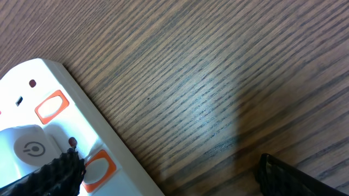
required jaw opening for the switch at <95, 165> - 22 millimetres
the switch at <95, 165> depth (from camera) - 106 millimetres
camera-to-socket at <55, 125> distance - 116 millimetres
